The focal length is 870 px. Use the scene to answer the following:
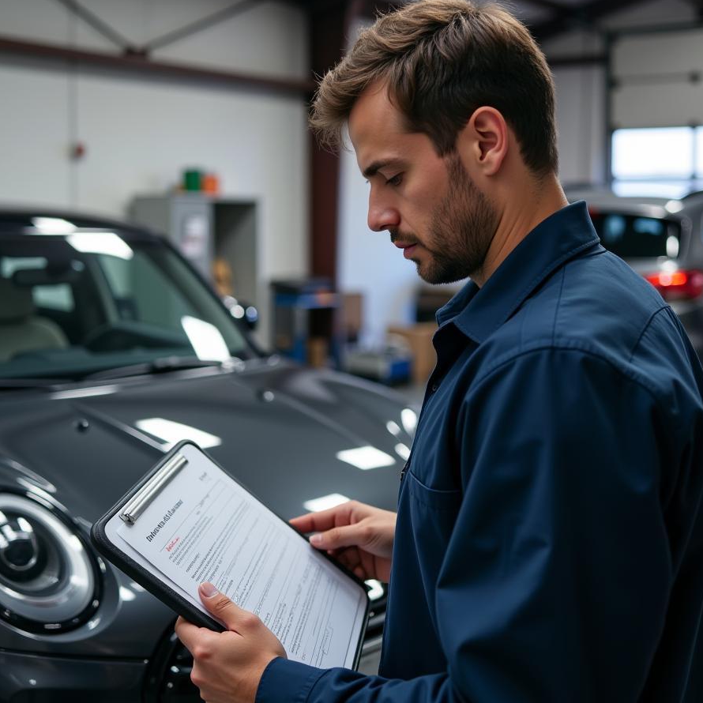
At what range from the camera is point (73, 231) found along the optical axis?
2.75 metres

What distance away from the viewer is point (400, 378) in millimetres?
7915

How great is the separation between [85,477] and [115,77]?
583cm

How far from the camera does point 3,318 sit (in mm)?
2606

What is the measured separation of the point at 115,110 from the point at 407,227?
21.3 feet

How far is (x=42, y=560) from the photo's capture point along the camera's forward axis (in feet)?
5.15

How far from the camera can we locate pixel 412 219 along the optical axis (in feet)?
3.22

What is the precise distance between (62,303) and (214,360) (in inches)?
21.6

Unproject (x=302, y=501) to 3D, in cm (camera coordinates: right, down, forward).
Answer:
(-11, 32, 188)

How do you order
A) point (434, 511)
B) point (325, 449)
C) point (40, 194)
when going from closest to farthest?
point (434, 511), point (325, 449), point (40, 194)

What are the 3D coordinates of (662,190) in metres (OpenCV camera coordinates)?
(3.84, -1.99, 10.81)

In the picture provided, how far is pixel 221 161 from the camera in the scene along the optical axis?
795cm

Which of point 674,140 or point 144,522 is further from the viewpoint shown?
point 674,140

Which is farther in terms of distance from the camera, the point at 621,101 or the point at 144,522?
the point at 621,101

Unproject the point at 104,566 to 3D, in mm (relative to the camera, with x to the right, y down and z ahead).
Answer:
(-452, 394, 1602)

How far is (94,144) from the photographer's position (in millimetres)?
6813

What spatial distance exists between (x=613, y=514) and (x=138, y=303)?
2340mm

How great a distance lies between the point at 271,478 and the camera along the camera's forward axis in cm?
193

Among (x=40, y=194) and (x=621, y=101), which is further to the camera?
(x=621, y=101)

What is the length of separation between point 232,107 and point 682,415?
25.0ft

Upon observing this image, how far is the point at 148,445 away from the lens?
1971 mm

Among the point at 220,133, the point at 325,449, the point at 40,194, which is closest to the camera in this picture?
the point at 325,449

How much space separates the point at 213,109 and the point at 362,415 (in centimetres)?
596
